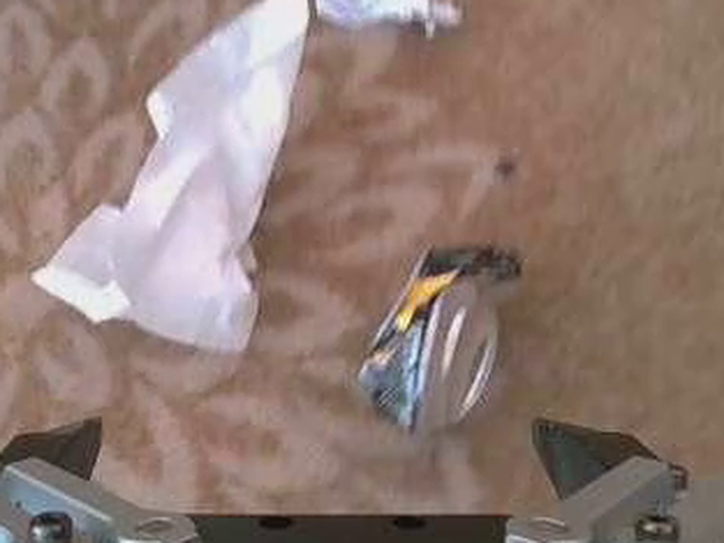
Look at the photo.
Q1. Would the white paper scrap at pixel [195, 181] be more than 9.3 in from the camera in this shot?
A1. yes

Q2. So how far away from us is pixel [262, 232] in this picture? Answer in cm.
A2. From where the picture was taken, pixel [262, 232] is about 42.1 cm away.

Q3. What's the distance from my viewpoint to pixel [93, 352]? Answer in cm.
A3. Seen from the camera, pixel [93, 352] lies at a depth of 40.2 cm.

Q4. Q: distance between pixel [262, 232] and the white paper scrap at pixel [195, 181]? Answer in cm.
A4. As the crow flies, pixel [262, 232] to the white paper scrap at pixel [195, 181] is 4.9 cm.

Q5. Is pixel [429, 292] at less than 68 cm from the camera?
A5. yes

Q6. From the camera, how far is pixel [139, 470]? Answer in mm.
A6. The distance from the camera to pixel [139, 470] is 377 mm.

